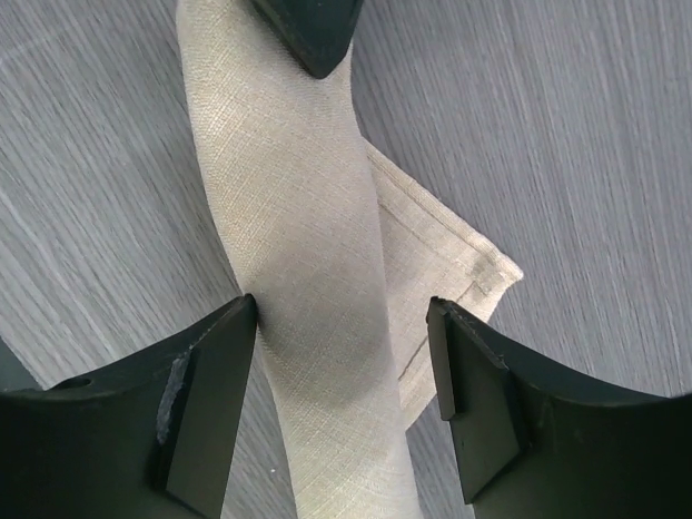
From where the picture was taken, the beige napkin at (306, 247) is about 0.138 m away.
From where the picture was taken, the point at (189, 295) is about 0.171 m away.
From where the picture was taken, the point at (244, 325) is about 0.135 m away.
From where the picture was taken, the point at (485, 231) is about 0.193 m away.
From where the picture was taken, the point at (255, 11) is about 0.121 m away.
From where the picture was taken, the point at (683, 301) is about 0.232 m away.
